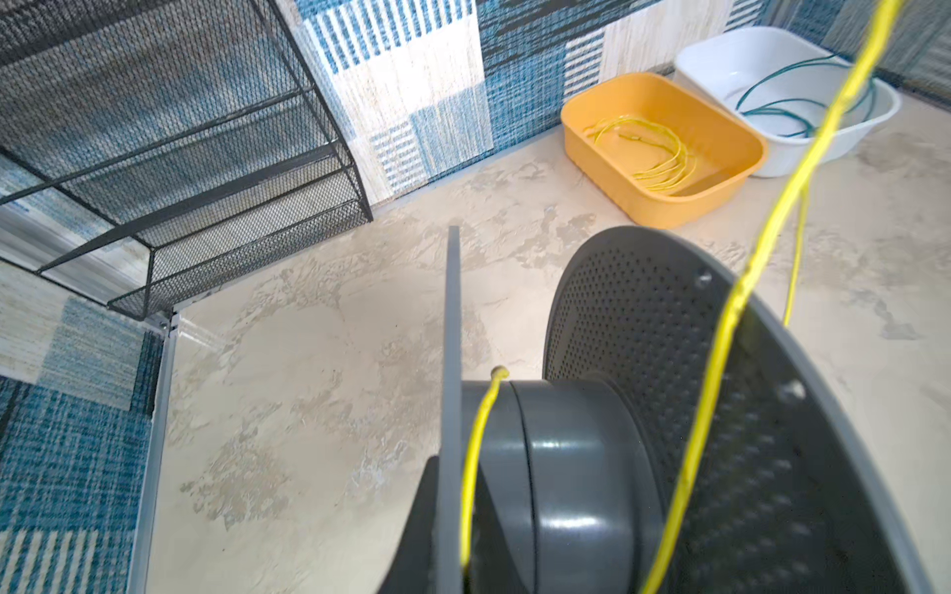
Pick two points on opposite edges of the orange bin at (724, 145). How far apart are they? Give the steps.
Real size ≈ 17.4 cm
Edges: (606, 193), (700, 98)
Apparent size = sqrt((700 - 606)^2 + (193 - 98)^2) = 134 px
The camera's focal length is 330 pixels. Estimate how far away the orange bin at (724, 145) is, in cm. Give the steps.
Depth = focal length * real size / apparent size = 330 * 17.4 / 134 = 42.9 cm
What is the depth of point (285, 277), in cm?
53.0
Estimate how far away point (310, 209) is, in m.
0.529
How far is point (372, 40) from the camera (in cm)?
42.9
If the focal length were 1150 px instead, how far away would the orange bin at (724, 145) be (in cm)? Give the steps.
Depth = focal length * real size / apparent size = 1150 * 17.4 / 134 = 149.3 cm
